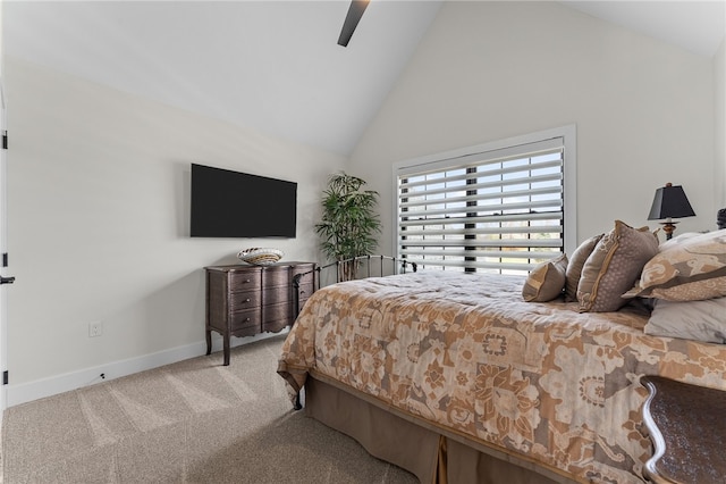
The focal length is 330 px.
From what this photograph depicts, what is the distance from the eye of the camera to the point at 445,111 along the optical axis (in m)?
3.88

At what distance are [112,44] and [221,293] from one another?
2153 mm

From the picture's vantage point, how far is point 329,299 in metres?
1.97

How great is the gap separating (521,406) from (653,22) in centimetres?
292

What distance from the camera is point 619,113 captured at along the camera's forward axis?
278 cm

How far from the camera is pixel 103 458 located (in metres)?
1.73

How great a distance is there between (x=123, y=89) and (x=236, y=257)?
178cm

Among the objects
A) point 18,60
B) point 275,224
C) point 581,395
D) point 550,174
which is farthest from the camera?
point 275,224

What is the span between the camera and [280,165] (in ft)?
13.1

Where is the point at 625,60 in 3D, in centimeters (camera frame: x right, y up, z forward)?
(218, 150, 276)

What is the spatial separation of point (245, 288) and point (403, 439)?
6.88 ft

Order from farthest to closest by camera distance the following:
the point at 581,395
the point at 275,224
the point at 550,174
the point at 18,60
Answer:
the point at 275,224 > the point at 550,174 > the point at 18,60 > the point at 581,395

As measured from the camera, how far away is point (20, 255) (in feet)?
7.65

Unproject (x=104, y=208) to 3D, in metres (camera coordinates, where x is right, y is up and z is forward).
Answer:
(-2.11, 0.27, 2.72)

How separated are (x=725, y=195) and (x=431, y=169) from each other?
2.47 meters

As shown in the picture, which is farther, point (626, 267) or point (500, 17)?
point (500, 17)

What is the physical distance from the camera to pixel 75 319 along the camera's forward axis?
2572 mm

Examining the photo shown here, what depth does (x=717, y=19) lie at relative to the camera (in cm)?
201

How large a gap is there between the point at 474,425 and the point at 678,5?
2.75 m

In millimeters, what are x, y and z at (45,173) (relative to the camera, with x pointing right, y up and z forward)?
(-2321, 502, 2434)

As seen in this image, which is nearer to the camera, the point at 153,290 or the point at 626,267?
the point at 626,267

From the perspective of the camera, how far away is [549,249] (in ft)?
10.7

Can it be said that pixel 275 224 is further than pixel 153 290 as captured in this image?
Yes
